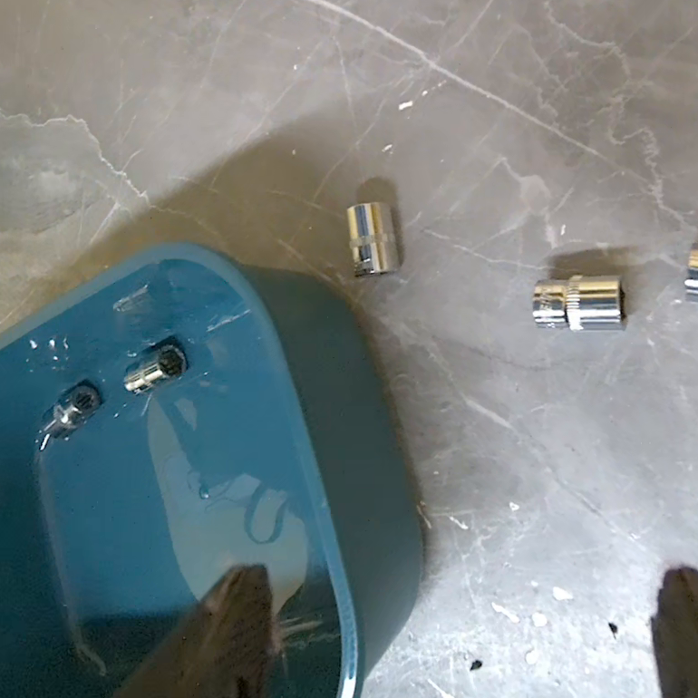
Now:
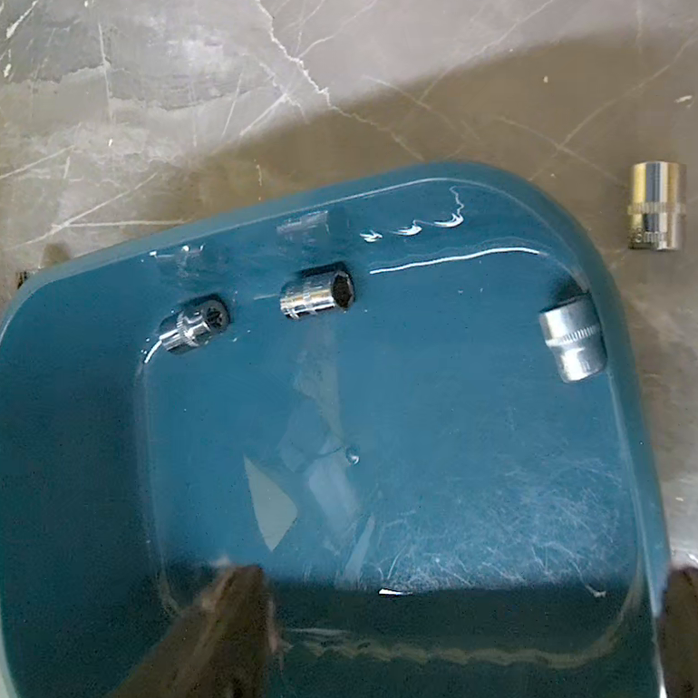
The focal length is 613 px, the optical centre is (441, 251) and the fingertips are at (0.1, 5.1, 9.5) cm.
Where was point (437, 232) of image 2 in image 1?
[222, 294]
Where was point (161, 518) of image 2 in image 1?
[70, 583]
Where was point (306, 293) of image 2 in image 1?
[142, 369]
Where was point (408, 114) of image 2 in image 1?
[204, 200]
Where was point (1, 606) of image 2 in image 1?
out of view
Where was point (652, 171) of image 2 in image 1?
[360, 212]
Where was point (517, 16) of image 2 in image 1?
[266, 106]
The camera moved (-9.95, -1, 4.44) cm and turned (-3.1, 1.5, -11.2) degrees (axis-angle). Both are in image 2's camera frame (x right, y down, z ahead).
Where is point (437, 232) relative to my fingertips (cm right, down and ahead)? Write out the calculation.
Same point in image 1: (222, 294)
Lens distortion: small
Corrected for the turn = (222, 294) rotated by (3.1, -1.5, 11.2) degrees = (203, 216)
Shift in x = 203 - 437 = -234 px
Pixels from centre = 203 - 441 = -238 px
Depth = (focal length * move right - pixels from centre * move ahead) / shift = (613 * (-9.95) - (-238) * 4.44) / (-234) = (-6099.35 - (-1056.72)) / (-234) = -5042.63 / (-234) = 21.5 cm
Right of the camera = (x - centre x) * depth / focal length = (437 - 441) * 21.5 / 613 = -0.1 cm
Down from the camera = (y - centre y) * depth / focal length = (232 - 251) * 21.5 / 613 = -0.7 cm
From the fingertips = (right, down, depth) - fingertips = (-0.1, -0.7, 21.5) - (0.1, 5.1, 9.5) = (-0.2, -5.8, 12.0) cm
If I closed now, would that point be between the fingertips? no
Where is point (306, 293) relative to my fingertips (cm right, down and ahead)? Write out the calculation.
Same point in image 1: (142, 369)
Lens distortion: small
Corrected for the turn = (142, 369) rotated by (3.1, -1.5, 11.2) degrees = (110, 274)
Shift in x = 110 - 306 = -196 px
Pixels from centre = 110 - 441 = -331 px
Depth = (focal length * move right - pixels from centre * move ahead) / shift = (613 * (-9.95) - (-331) * 4.44) / (-196) = (-6099.35 - (-1469.64)) / (-196) = -4629.71 / (-196) = 23.6 cm
Right of the camera = (x - centre x) * depth / focal length = (306 - 441) * 23.6 / 613 = -5.2 cm
Down from the camera = (y - centre y) * depth / focal length = (293 - 251) * 23.6 / 613 = 1.6 cm
From the fingertips = (right, down, depth) - fingertips = (-5.2, 1.6, 23.6) - (0.1, 5.1, 9.5) = (-5.3, -3.5, 14.1) cm
If I closed now, would that point be between the fingertips? no
